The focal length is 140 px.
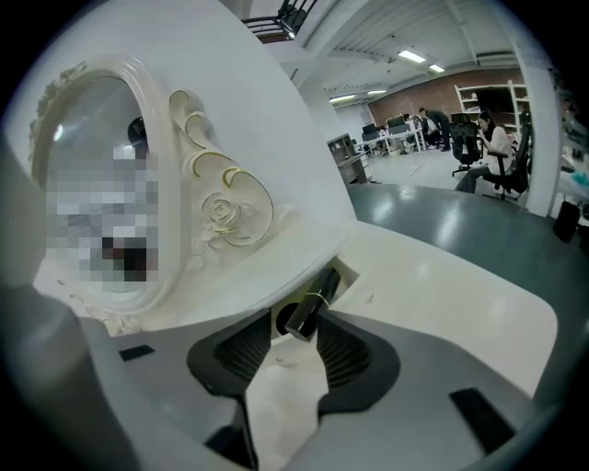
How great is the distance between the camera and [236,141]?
0.198 metres

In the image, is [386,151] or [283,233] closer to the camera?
[283,233]

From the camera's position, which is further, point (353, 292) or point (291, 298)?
point (291, 298)

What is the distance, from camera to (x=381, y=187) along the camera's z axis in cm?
235.0

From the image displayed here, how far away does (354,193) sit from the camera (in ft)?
8.618

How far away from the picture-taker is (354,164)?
10.014 ft

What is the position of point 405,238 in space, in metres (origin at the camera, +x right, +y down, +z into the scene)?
(0.201, -0.004, 0.213)

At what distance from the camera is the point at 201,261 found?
0.233 metres

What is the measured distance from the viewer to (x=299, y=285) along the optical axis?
0.153 metres

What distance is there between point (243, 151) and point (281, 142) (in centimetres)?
8.0

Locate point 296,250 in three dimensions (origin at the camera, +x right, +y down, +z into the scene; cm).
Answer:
(0.3, 1.4, 20.1)

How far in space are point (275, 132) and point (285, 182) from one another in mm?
103

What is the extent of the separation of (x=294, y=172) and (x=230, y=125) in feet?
0.487

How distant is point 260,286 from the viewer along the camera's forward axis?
173 millimetres

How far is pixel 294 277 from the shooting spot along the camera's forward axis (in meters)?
0.155

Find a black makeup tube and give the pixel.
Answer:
[305, 311]

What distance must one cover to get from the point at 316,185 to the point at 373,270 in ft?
0.740

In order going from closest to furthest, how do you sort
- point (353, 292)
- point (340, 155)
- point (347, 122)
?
1. point (353, 292)
2. point (340, 155)
3. point (347, 122)
